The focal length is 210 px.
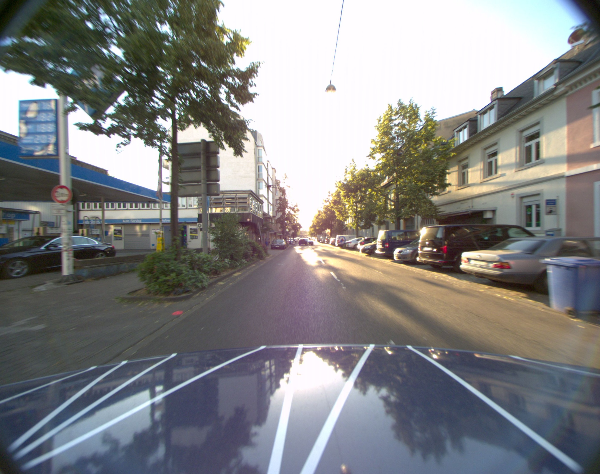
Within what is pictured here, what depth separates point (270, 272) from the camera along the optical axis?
10198mm

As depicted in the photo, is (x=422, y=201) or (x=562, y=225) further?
(x=422, y=201)

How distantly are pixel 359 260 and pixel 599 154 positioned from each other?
1133 cm

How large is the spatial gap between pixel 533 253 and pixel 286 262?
1136 cm

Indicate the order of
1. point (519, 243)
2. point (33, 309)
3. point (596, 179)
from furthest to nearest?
point (596, 179)
point (519, 243)
point (33, 309)

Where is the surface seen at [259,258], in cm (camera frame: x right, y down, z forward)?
(-283, 129, 1443)

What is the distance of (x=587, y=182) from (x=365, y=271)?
33.2 ft

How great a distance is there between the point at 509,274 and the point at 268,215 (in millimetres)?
38719

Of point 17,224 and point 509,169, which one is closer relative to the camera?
point 509,169

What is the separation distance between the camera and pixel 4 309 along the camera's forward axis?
487 cm

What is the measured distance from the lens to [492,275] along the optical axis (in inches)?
219

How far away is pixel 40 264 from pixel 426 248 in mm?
15061

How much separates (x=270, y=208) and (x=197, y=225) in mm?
17442

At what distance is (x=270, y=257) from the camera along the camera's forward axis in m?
17.8

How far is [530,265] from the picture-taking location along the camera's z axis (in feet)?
16.7

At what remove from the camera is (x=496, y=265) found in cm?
546

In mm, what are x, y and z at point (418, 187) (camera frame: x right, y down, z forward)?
(8207, -3606, 14685)

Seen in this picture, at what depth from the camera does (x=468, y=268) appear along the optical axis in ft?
20.8

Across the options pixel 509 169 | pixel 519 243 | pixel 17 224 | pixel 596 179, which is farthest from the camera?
pixel 17 224

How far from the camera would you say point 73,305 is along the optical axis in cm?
517

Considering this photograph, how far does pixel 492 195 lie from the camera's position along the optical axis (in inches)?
535

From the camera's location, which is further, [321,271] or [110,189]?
[110,189]

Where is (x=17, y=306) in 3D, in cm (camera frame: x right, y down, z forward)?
(-686, 162, 509)
